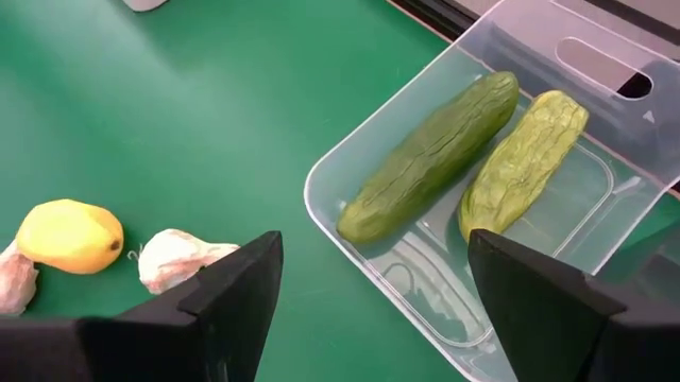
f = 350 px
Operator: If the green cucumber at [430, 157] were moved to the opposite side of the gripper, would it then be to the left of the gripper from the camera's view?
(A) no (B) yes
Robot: B
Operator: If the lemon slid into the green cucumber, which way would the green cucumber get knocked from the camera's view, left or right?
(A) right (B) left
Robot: A
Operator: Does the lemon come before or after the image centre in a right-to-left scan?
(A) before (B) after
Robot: B
